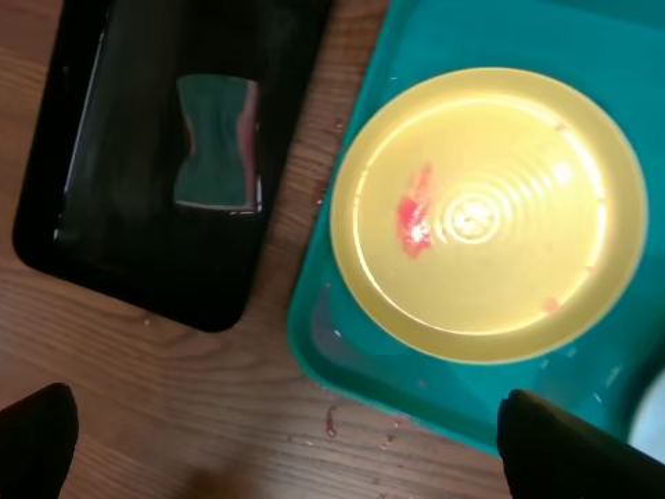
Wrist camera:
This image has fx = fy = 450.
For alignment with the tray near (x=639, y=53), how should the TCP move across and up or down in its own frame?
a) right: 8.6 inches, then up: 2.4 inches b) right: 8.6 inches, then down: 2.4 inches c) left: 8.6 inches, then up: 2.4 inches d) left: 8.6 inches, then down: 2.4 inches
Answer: a
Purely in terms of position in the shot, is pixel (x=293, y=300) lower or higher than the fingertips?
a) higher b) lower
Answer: a
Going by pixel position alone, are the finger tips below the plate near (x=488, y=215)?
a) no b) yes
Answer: b
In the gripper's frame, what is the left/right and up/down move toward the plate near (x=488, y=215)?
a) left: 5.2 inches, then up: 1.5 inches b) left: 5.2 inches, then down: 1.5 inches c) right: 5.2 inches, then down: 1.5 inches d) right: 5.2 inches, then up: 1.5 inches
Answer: c
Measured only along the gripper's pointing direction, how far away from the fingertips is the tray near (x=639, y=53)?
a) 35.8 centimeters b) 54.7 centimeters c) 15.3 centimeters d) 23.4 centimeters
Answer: d
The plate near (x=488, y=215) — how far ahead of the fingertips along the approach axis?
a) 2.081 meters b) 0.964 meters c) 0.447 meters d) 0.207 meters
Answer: d
